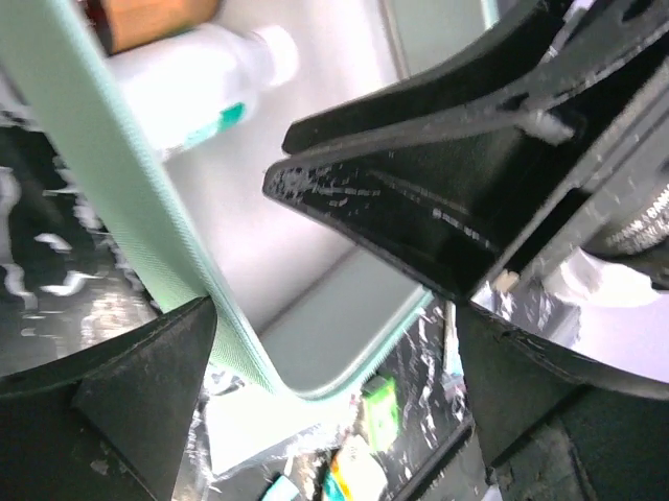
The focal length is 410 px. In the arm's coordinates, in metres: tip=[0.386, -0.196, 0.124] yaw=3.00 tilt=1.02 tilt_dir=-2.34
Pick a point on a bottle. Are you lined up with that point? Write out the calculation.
Bottle: pixel (189, 84)
Going straight down, the gripper lands at: (198, 273)
Error right in the image ≈ -0.022 m
Error up in the image ≈ 0.088 m
Image right, in the arm's axes = (cos(yaw), sin(yaw)) = (cos(3.00), sin(3.00)) = (-0.990, 0.141)
Image up, in the arm's axes = (-sin(yaw), cos(yaw)) = (-0.141, -0.990)
Move = error right * image right + error up * image up = -0.022 * (-0.990, 0.141) + 0.088 * (-0.141, -0.990) = (0.009, -0.090) m
Target = tip + move = (0.386, -0.196) + (0.009, -0.090) = (0.395, -0.286) m
Distance to move = sqrt(0.009^2 + (-0.090)^2) = 0.090 m
Lined up (within 0.02 m)? 0.090 >= 0.02, so no
